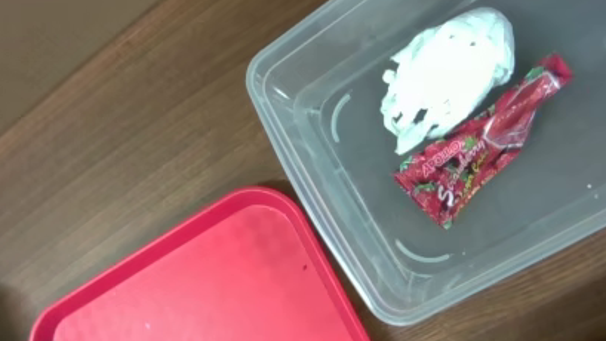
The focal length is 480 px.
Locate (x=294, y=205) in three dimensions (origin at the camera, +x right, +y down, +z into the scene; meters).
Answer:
(-0.007, 0.028, 0.378)

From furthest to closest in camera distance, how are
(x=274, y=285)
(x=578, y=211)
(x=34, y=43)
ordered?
(x=34, y=43) > (x=274, y=285) > (x=578, y=211)

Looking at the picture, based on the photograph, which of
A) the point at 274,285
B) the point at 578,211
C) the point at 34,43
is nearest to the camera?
the point at 578,211

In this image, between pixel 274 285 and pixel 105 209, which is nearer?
pixel 274 285

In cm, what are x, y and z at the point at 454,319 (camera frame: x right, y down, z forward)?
(10.9, 10.8, 34.2)

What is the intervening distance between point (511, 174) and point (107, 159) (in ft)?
1.149

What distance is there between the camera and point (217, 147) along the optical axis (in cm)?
41.8

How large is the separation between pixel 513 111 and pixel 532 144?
0.028 metres

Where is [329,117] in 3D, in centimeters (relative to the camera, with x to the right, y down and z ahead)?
(2.1, -4.1, 38.4)

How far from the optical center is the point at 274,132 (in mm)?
289

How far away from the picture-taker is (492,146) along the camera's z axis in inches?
13.12

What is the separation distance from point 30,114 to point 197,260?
24.3cm

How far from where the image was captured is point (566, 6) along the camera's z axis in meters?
0.341

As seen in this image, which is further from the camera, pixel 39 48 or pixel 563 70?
pixel 39 48

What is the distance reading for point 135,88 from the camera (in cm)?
45.2

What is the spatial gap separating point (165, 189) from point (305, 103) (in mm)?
150

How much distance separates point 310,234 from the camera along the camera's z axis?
0.374m

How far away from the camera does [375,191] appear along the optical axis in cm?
36.6

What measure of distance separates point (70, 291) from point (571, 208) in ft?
1.409

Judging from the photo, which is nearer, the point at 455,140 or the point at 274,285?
the point at 455,140

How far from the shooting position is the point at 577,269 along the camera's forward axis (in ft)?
1.060

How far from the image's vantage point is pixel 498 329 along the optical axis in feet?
1.091

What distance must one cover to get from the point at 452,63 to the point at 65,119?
0.364 m
